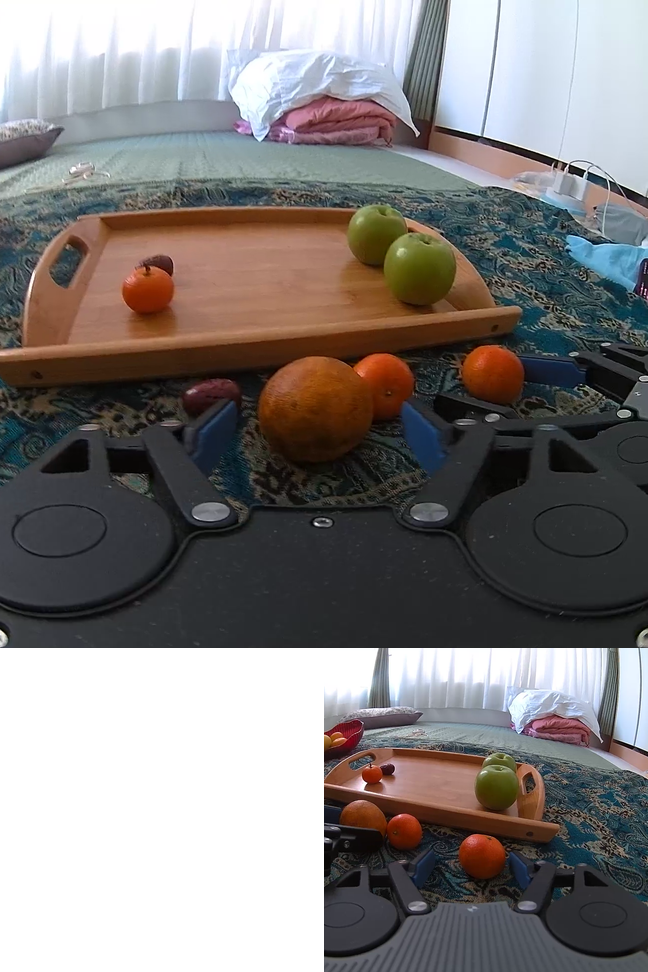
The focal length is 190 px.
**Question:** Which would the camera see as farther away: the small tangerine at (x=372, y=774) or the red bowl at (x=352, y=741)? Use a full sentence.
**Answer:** In terms of distance to the camera, between the small tangerine at (x=372, y=774) and the red bowl at (x=352, y=741) the larger belongs to the red bowl.

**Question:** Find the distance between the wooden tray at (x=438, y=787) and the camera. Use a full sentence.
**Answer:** The wooden tray at (x=438, y=787) has a depth from the camera of 284 mm.

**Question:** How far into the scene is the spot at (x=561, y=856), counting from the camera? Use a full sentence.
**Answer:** Seen from the camera, the spot at (x=561, y=856) lies at a depth of 185 mm.

